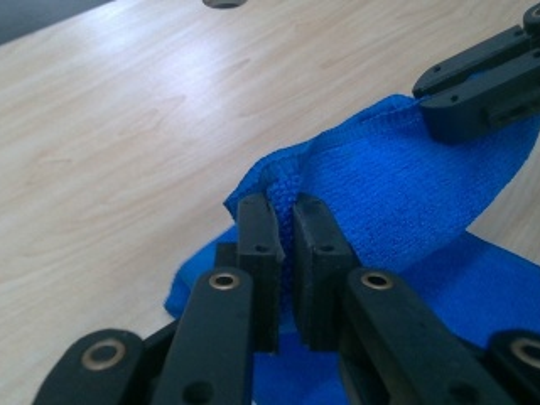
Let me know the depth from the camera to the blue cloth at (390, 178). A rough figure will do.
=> 0.12 m
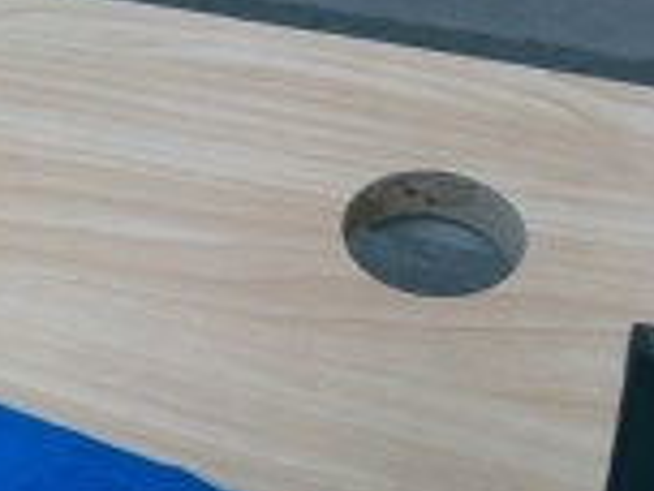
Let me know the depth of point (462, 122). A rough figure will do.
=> 0.30 m
